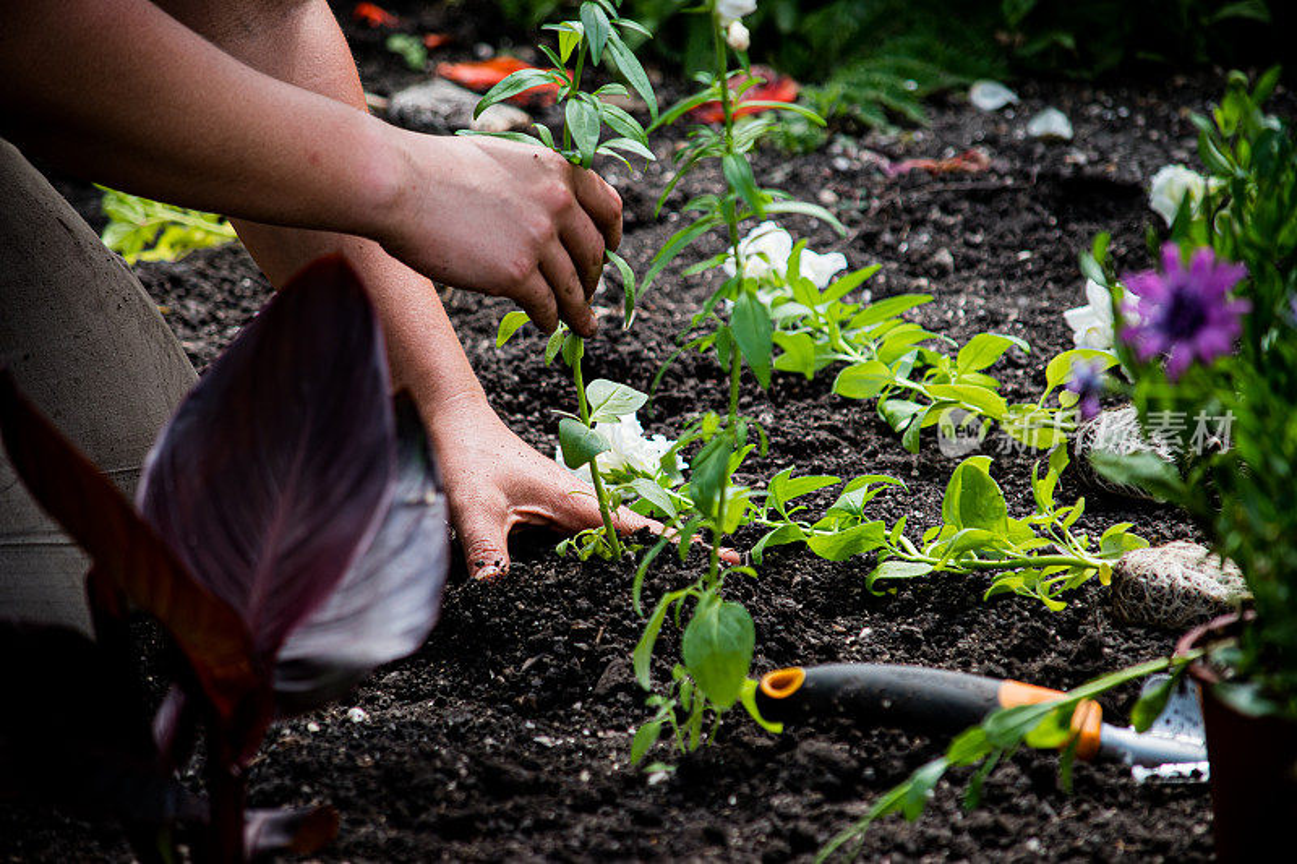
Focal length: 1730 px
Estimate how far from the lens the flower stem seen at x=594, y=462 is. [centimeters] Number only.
99.9

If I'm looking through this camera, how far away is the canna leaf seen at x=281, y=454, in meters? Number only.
0.791

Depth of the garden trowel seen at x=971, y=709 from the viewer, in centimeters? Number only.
87.4

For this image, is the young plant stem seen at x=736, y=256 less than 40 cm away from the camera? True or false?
false

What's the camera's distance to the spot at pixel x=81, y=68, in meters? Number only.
0.852

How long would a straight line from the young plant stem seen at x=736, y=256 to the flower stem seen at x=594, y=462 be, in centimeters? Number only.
19.9

